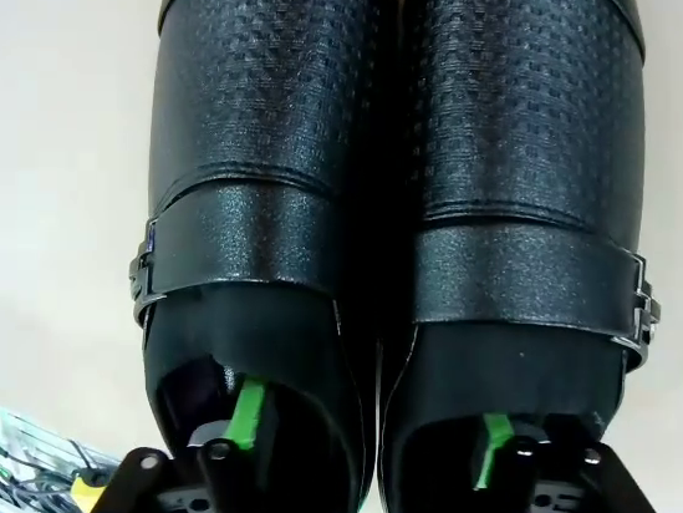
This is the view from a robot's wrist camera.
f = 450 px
The distance between the lens and the surface at (602, 476) is 81mm.
In the real scene, the surface at (136, 89) and the surface at (463, 381) are separated by 168mm, point to point.
Relative to the camera, the surface at (131, 348) sits at a depth of 221mm.
The direct distance between the surface at (356, 476) and the surface at (602, 476) works out to 61mm.
The surface at (463, 381) has a depth from the camera of 86mm.
The depth of the surface at (269, 315) is 94mm.
